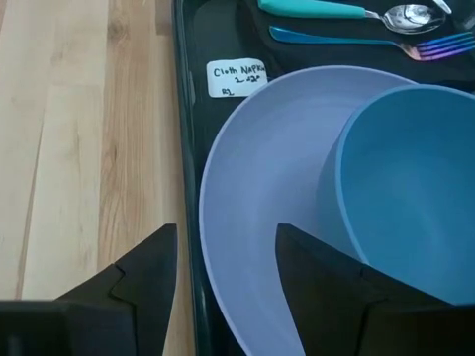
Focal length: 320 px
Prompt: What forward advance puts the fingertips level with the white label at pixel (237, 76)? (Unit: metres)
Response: 0.186

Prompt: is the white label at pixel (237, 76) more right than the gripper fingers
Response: Yes

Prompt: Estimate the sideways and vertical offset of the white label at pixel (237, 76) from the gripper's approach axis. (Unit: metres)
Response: 0.024 to the right / 0.043 up

